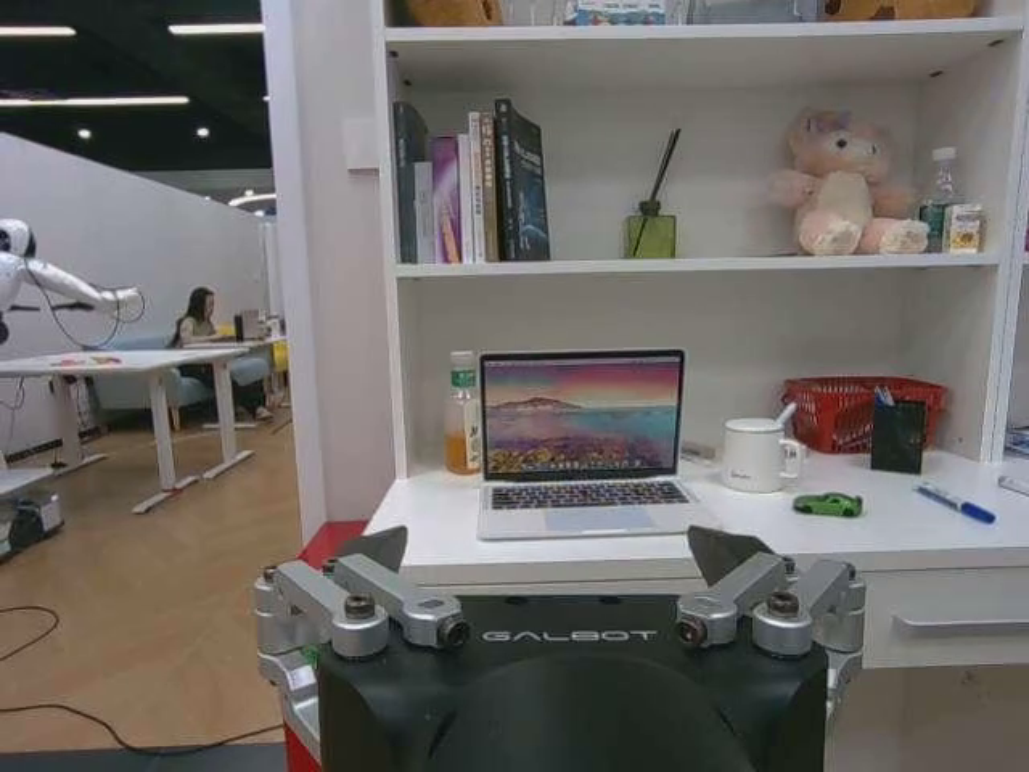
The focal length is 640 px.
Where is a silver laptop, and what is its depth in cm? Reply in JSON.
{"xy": [581, 425], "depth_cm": 95.1}
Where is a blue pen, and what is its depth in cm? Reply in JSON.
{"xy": [926, 489], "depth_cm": 91.0}
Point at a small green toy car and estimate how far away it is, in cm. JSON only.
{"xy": [838, 505], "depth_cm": 82.1}
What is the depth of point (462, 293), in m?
1.232
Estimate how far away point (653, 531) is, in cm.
77.5
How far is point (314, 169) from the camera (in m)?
1.196
